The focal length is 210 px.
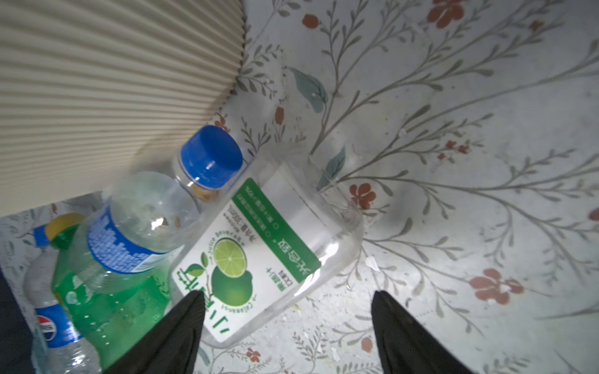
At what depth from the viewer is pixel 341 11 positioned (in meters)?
0.110

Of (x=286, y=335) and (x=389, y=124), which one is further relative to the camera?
(x=286, y=335)

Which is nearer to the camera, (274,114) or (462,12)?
(462,12)

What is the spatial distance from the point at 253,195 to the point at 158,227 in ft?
0.229

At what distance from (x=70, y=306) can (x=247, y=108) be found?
206 millimetres

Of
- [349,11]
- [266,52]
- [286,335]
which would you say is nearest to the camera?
[349,11]

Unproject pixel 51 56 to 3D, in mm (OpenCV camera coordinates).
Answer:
(-72, -36, 63)

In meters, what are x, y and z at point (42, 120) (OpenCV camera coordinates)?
(-0.087, -0.020, 0.074)

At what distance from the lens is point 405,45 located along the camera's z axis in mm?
102

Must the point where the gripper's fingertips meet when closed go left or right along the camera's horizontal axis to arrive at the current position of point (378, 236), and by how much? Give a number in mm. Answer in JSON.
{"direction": "right", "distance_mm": 53}

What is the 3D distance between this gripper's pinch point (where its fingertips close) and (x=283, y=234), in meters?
0.028

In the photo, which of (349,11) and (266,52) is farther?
(266,52)

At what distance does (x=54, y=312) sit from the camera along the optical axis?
20.5 centimetres

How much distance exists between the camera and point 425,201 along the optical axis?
110 mm

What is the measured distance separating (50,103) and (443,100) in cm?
15.8

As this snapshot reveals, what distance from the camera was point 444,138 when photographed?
0.335 ft

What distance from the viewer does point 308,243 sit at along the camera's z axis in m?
0.094

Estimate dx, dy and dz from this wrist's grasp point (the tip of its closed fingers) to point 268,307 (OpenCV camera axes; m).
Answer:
(-0.010, 0.012, 0.018)

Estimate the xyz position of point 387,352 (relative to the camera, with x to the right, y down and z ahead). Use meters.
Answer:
(0.039, 0.063, 0.083)

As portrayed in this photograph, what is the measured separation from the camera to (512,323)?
0.105m

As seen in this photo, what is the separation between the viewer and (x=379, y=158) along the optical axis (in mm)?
115

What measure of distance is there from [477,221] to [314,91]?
0.105 meters

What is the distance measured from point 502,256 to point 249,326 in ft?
0.443

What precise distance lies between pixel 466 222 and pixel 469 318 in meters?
0.050

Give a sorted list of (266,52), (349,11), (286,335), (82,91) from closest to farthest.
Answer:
(82,91) < (349,11) < (266,52) < (286,335)

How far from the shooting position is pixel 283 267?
10.3 centimetres

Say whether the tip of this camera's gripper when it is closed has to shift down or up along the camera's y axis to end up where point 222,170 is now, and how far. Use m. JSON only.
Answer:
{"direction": "up", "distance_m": 0.056}
